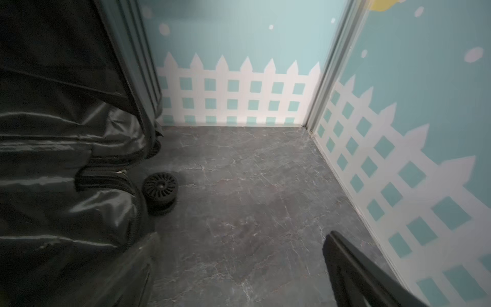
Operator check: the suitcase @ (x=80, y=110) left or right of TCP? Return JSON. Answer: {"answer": "left"}
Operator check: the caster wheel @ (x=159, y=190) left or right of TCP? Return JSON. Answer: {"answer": "left"}
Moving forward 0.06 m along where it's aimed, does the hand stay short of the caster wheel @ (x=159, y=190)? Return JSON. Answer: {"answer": true}
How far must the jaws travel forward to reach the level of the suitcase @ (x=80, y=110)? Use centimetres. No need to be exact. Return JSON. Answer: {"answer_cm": 19}
